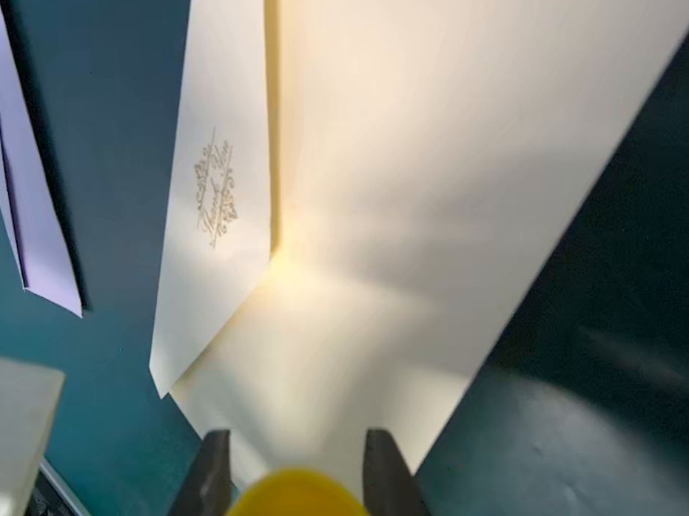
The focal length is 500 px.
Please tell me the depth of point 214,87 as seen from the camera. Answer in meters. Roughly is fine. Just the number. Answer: 0.14
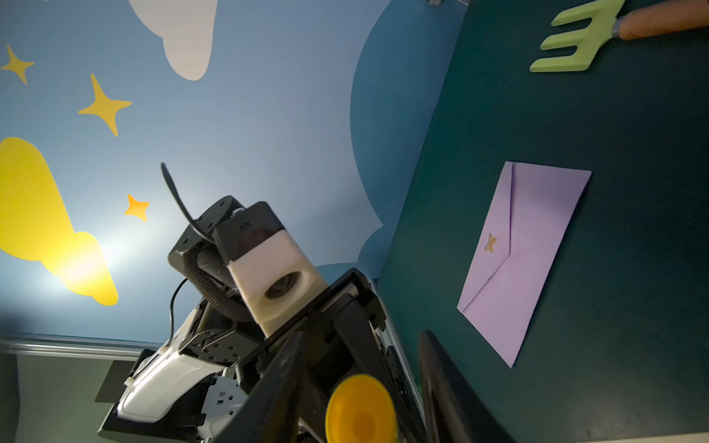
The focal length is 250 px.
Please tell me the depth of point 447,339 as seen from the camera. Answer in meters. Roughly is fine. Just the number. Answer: 0.40
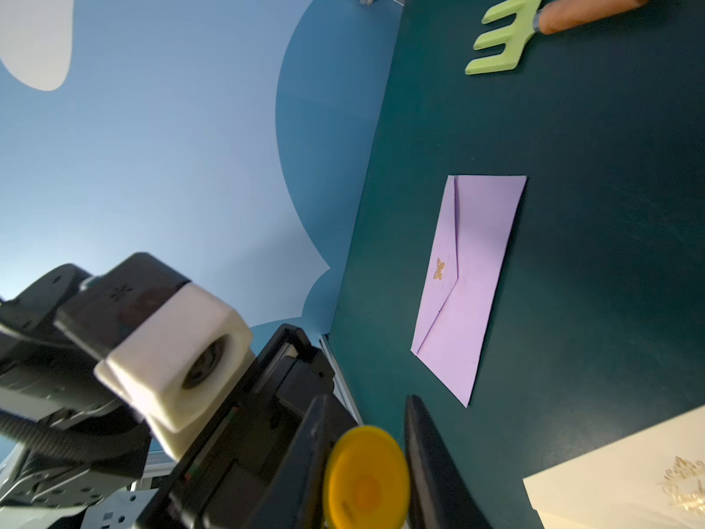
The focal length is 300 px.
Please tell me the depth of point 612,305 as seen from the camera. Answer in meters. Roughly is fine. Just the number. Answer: 0.20
